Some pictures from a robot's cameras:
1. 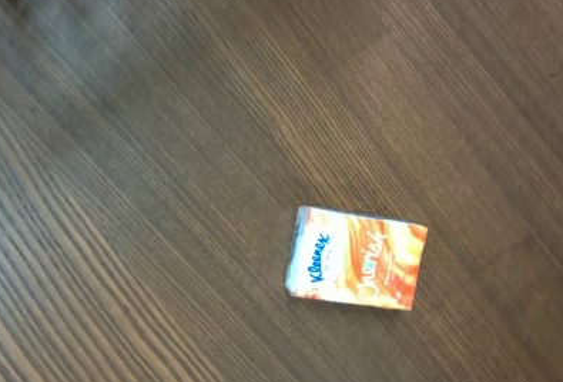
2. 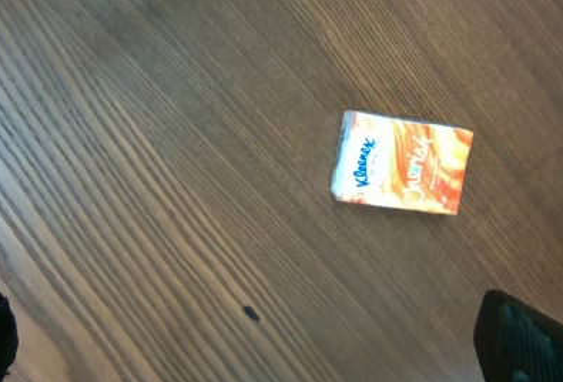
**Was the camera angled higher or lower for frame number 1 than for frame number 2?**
Higher

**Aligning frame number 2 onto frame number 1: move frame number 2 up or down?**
Down

